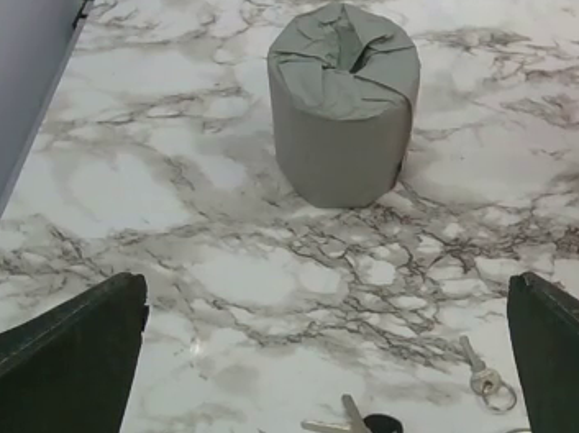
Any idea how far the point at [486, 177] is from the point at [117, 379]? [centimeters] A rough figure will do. ~43 centimeters
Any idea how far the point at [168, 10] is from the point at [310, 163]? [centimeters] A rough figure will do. ~29 centimeters
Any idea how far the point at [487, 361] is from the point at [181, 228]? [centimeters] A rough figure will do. ~25 centimeters
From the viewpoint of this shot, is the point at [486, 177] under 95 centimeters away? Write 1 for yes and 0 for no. 1
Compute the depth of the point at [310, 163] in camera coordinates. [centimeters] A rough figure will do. It's roughly 46 centimeters from the lens.
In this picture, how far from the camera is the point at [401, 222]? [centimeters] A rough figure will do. 49 centimeters or so.
